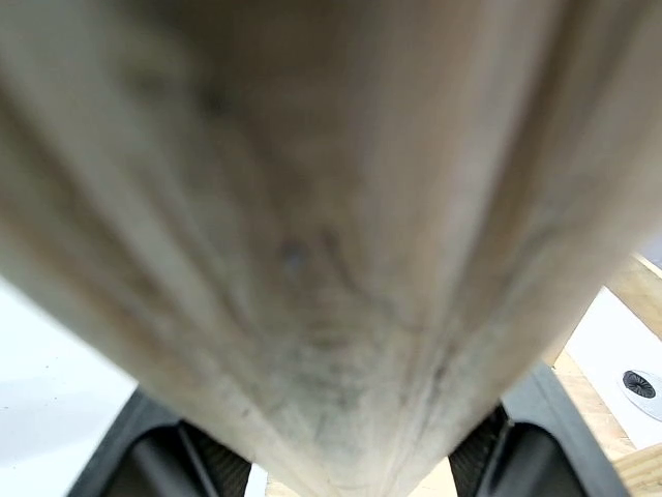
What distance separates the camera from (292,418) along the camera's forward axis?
0.061 metres

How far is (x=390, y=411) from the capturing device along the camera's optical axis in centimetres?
6.0

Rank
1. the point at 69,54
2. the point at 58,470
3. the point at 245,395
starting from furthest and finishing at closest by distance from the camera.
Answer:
1. the point at 58,470
2. the point at 245,395
3. the point at 69,54

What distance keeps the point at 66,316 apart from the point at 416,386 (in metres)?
0.063

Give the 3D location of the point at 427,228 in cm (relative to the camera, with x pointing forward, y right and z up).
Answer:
(4.6, 1.3, 0.5)

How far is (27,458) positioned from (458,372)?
0.263 meters

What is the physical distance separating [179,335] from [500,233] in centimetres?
5.5

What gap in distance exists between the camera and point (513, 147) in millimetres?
42

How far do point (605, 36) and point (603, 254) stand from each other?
0.031m

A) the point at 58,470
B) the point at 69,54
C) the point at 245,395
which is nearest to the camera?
the point at 69,54

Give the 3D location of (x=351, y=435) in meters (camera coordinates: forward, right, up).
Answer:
(0.063, 0.002, -0.034)

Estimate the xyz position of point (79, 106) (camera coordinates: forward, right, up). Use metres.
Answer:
(0.039, -0.032, 0.020)

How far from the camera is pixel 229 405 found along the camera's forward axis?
0.060 metres

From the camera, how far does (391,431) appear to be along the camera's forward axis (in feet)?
0.207

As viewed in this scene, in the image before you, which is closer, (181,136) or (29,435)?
(181,136)

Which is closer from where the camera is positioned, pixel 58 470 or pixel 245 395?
pixel 245 395

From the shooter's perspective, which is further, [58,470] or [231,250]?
[58,470]

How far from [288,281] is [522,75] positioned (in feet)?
0.137

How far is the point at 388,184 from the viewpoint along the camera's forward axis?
0.043 m

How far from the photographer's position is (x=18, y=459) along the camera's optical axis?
18.3 centimetres

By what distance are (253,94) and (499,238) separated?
3.9 cm

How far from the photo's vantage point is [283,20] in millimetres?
36

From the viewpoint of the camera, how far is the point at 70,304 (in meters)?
0.052
